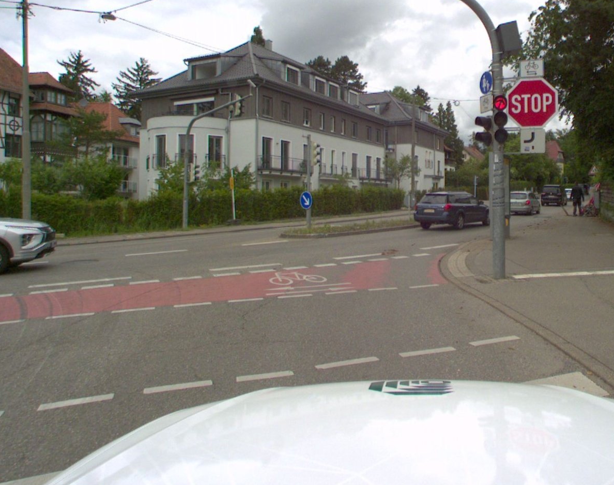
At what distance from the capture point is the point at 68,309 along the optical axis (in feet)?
24.8

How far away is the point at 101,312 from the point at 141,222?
20.1m

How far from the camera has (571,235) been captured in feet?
45.9

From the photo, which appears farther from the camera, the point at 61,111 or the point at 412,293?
the point at 61,111

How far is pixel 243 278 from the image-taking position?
9.65 meters

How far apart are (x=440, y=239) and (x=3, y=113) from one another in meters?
44.6

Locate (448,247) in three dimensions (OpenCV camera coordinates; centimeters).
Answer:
(396, 15, 1340)

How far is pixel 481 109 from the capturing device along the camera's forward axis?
28.2 feet

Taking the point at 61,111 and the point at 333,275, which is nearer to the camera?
the point at 333,275

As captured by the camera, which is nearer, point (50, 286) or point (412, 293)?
point (412, 293)

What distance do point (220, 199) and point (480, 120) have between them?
21.6 meters

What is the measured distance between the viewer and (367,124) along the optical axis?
163ft

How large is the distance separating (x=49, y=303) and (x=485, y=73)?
7886 mm

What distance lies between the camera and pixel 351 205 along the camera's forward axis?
3477cm

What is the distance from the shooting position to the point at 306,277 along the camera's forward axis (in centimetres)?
941

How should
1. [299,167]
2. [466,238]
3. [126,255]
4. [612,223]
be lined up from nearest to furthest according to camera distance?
1. [126,255]
2. [466,238]
3. [612,223]
4. [299,167]

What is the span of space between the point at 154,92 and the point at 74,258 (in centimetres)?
3001

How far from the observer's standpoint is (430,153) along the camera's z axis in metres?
62.8

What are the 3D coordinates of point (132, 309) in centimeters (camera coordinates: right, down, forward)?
(-221, 84, 737)

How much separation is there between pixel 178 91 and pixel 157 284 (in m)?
34.2

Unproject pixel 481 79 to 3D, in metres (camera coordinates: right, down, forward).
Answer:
(3.27, -2.99, 8.69)

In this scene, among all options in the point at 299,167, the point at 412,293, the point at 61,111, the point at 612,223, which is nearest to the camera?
the point at 412,293

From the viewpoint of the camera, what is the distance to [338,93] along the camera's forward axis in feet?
152
